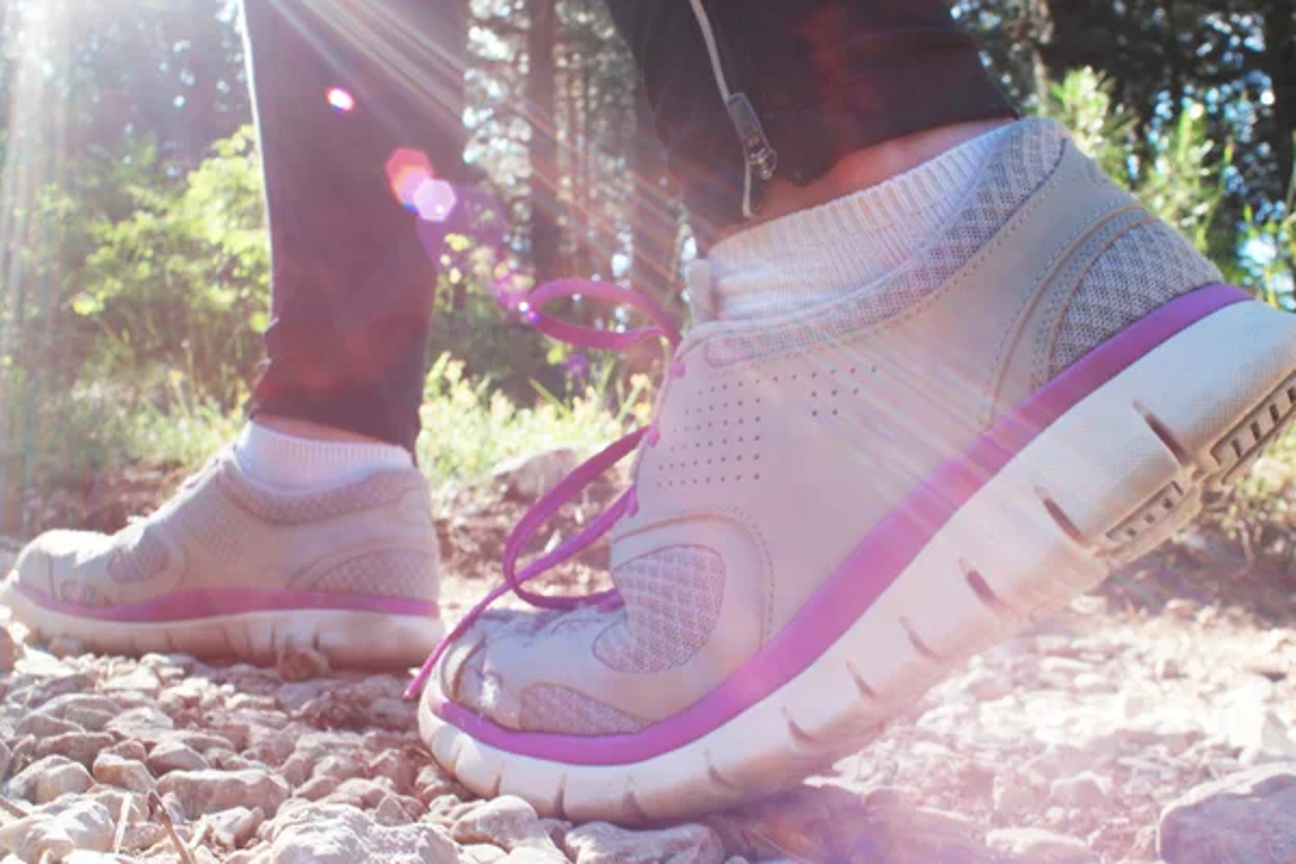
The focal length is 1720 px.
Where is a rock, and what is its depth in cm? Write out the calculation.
Pixel: (225, 791)
Endpoints: (158, 789), (288, 791)
Size in the image = sqrt((288 - 158)^2 + (791 - 789)^2) = 130 px
Actual size: about 3.3 cm
Distance = focal length * actual size / size in the image = 1720 * 3.3 / 130 = 43.7 cm
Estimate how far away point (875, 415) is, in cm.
45.0
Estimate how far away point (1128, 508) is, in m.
0.414
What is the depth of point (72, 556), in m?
0.643
